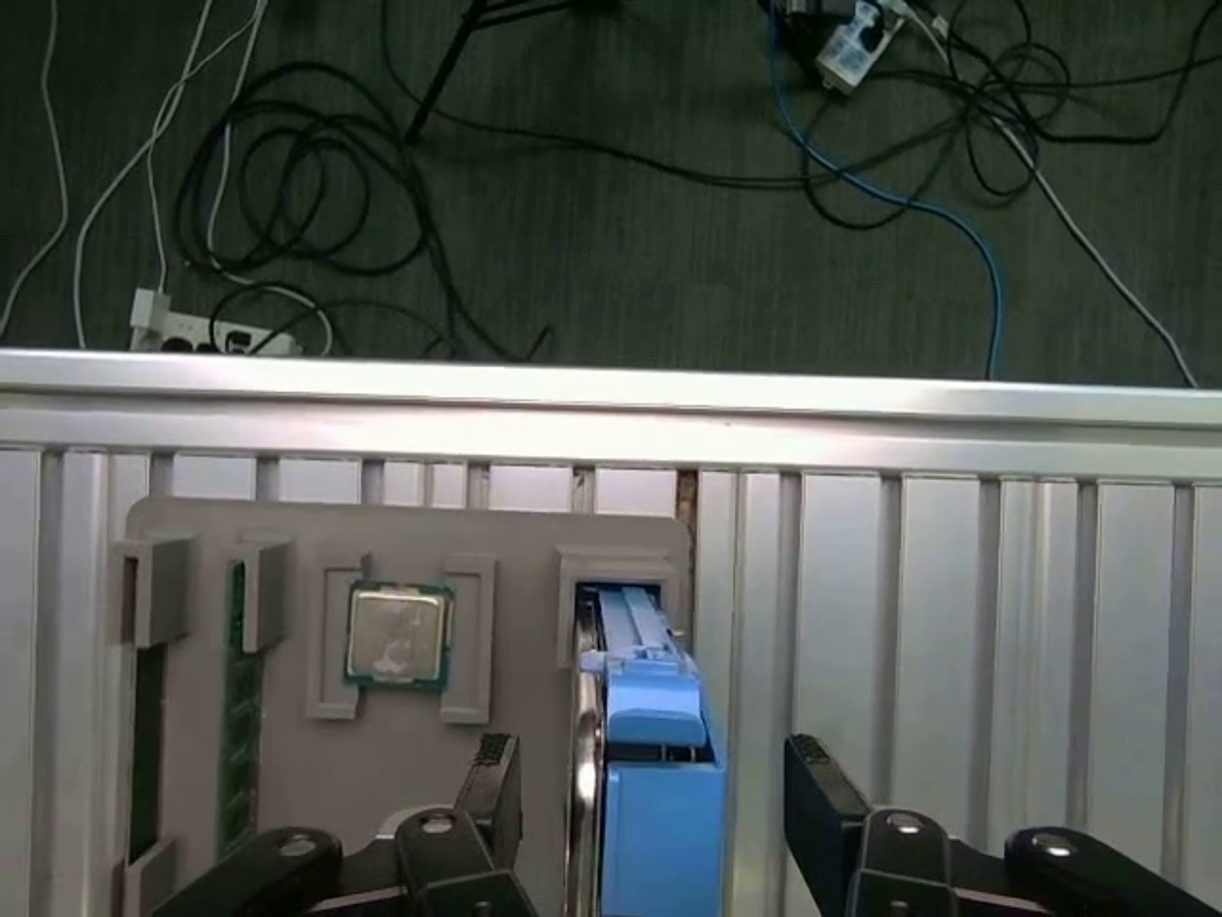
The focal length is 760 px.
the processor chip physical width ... 36 millimetres
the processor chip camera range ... 267 millimetres
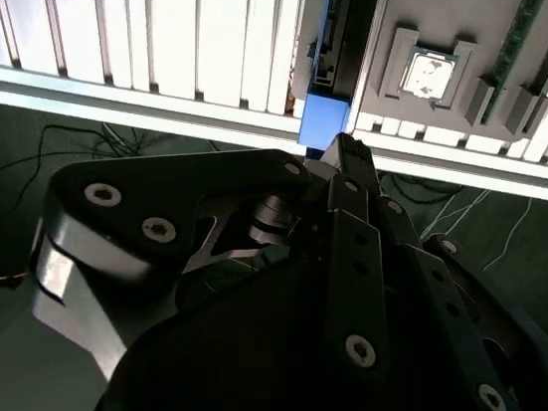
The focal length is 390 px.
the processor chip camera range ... 305 millimetres
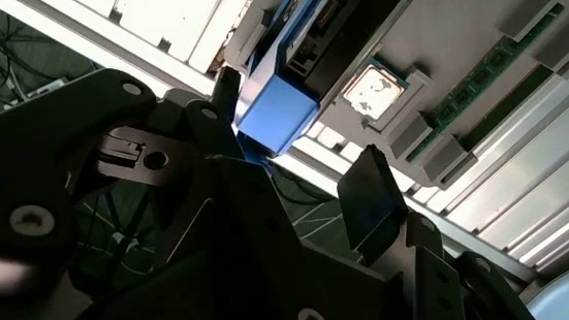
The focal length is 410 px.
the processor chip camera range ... 293 millimetres
